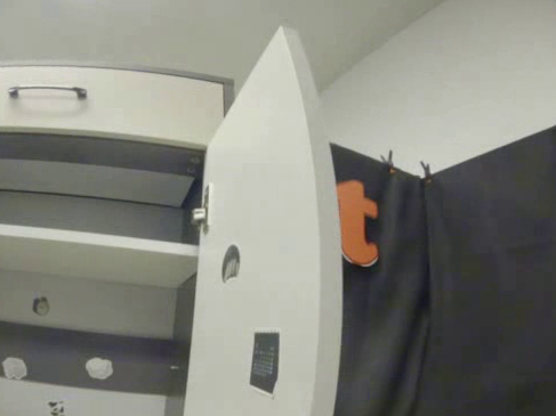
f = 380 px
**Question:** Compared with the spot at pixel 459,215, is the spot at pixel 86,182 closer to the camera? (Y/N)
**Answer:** Y

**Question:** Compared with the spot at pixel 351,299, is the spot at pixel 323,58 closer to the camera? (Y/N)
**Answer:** N

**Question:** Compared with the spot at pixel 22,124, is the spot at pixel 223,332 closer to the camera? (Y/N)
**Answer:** Y

